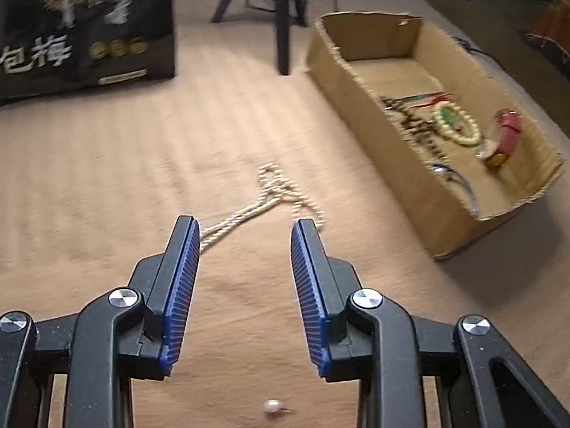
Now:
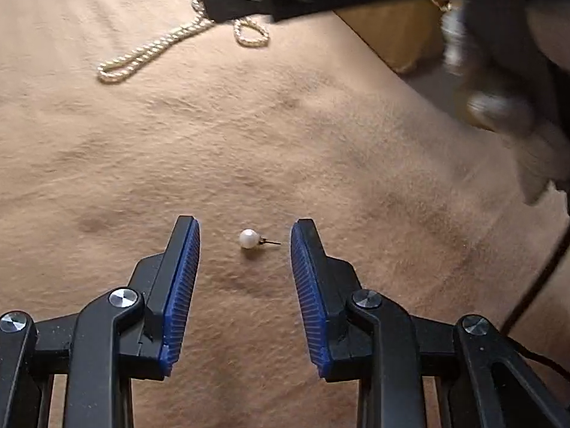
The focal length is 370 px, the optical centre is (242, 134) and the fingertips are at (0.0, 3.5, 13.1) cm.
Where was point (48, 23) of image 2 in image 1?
[127, 179]
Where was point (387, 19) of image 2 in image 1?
[438, 204]
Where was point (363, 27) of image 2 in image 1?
[414, 206]
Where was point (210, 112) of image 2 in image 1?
[261, 299]
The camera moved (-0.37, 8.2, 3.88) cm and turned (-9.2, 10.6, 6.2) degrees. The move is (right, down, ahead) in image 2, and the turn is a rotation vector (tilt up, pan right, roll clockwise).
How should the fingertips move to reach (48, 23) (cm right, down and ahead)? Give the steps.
In image 1: (127, 179)
Lens distortion: too large to triangulate
Depth ~ 22.3 cm
Right of the camera ~ -13.5 cm
Down from the camera ~ -7.7 cm
Offset = (right, down, depth) - fingertips = (-13.5, -7.7, 22.3) - (0.0, 3.5, 13.1) = (-13.5, -11.2, 9.2) cm
Between the fingers? no
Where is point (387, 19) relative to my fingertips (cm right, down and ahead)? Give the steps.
In image 1: (438, 204)
Lens distortion: too large to triangulate
Depth ~ 22.8 cm
Right of the camera ~ 9.8 cm
Down from the camera ~ -7.8 cm
Offset = (right, down, depth) - fingertips = (9.8, -7.8, 22.8) - (0.0, 3.5, 13.1) = (9.8, -11.3, 9.7) cm
Between the fingers? no
